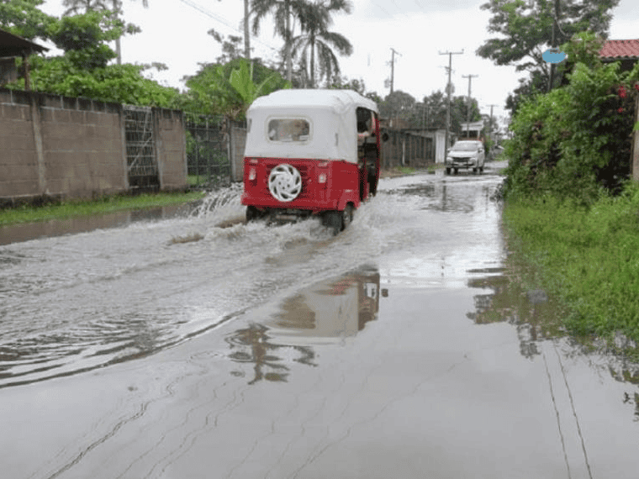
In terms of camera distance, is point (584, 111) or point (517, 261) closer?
point (517, 261)

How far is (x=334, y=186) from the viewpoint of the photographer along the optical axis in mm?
9316

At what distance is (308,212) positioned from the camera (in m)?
9.76

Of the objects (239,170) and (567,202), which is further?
(239,170)

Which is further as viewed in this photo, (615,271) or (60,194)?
(60,194)

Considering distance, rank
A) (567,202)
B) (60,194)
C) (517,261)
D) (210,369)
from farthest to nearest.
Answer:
(60,194), (567,202), (517,261), (210,369)

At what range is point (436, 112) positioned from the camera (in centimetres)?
7152

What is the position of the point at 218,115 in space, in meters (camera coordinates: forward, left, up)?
(22.91, 3.95, 4.87)

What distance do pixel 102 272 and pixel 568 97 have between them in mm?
9201

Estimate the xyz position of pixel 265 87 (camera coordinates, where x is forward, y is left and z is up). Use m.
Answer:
(26.51, 2.45, 6.93)

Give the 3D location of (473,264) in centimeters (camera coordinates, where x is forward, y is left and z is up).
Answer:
(702, -191, -31)

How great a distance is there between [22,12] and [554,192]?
25.5 metres

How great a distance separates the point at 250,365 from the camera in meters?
3.90

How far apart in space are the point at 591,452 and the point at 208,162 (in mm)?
18620

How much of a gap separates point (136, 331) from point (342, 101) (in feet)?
20.5

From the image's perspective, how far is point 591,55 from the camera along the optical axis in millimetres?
12020

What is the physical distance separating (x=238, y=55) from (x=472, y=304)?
45.9 metres

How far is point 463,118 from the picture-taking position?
76542mm

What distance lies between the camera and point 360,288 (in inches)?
235

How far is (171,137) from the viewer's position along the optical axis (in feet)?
58.6

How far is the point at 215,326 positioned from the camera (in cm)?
473

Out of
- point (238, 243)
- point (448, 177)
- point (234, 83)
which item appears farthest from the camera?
point (448, 177)

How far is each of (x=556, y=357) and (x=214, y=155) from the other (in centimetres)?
1791
